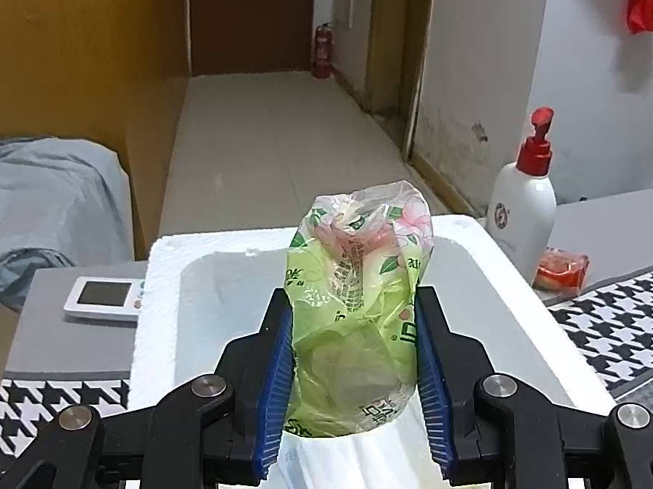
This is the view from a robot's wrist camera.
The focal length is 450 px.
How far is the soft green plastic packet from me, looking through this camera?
0.126 meters

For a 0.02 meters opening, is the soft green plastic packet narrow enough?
no

